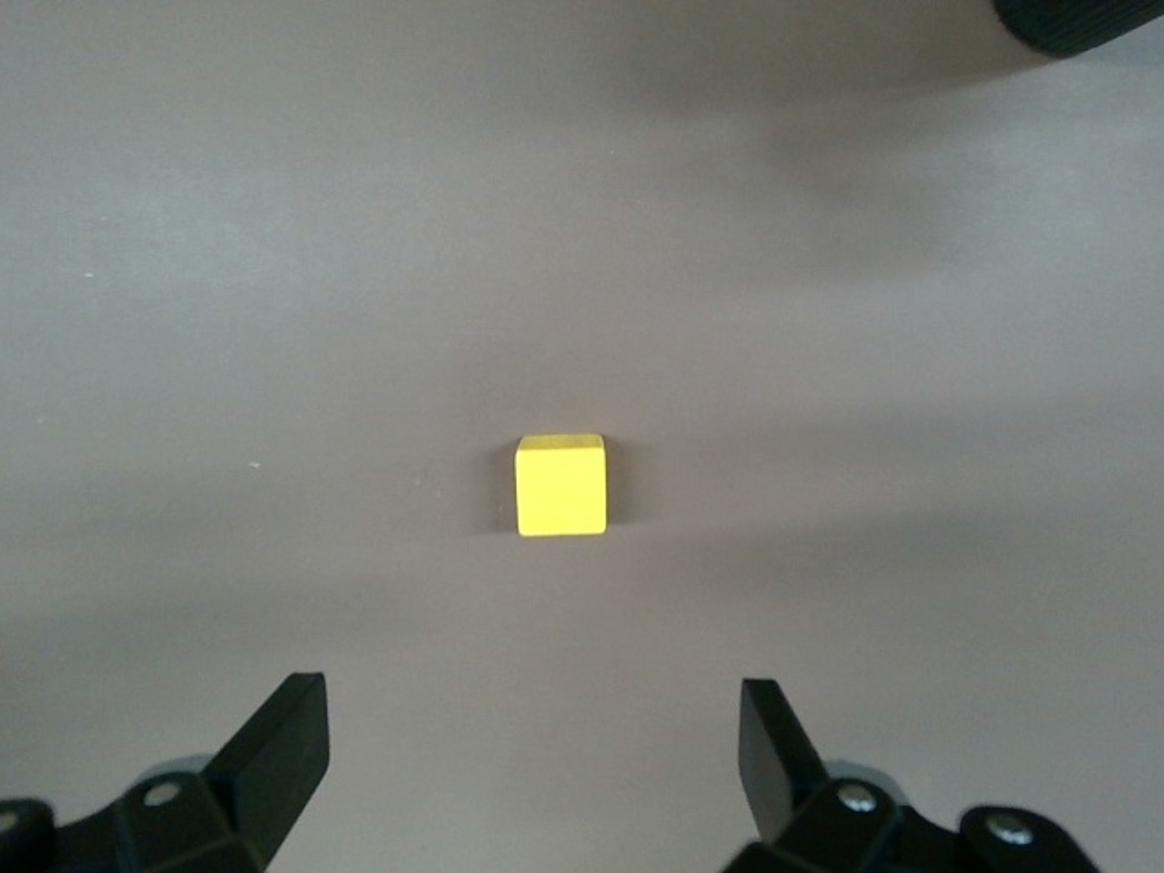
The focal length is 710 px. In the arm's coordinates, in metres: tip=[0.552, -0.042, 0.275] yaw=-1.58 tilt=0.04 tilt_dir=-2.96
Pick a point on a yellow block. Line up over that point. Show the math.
Yellow block: pixel (559, 468)
Where the gripper would land: (559, 482)
Gap right in the picture ≈ 0.000 m
Gap up in the picture ≈ 0.009 m
Picture right, in the arm's axes = (cos(yaw), sin(yaw)) = (cos(-1.58), sin(-1.58)) = (-0.009, -1.000)
Picture up, in the arm's axes = (-sin(yaw), cos(yaw)) = (1.000, -0.009)
Move = gap right · picture right + gap up · picture up = 0.000 · (-0.009, -1.000) + 0.009 · (1.000, -0.009) = (0.009, 0.000) m
Target = tip + move = (0.552, -0.042) + (0.009, 0.000) = (0.561, -0.042) m
Distance to move = √(0.009² + 0.000²) = 0.009 m
Lined up to begin with (within 0.02 m)? 0.009 < 0.02, so yes
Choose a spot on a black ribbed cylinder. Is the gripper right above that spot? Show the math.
Black ribbed cylinder: pixel (1061, 28)
Where the gripper would land: (559, 482)
Gap right in the picture ≈ 0.265 m
Gap up in the picture ≈ 0.238 m
Picture right, in the arm's axes = (cos(yaw), sin(yaw)) = (cos(-1.58), sin(-1.58)) = (-0.009, -1.000)
Picture up, in the arm's axes = (-sin(yaw), cos(yaw)) = (1.000, -0.009)
Move = gap right · picture right + gap up · picture up = 0.265 · (-0.009, -1.000) + 0.238 · (1.000, -0.009) = (0.236, -0.267) m
Target = tip + move = (0.552, -0.042) + (0.236, -0.267) = (0.788, -0.309) m
Distance to move = √(0.236² + (-0.267)²) = 0.356 m
Lined up (within 0.02 m)? 0.356 ≥ 0.02, so no
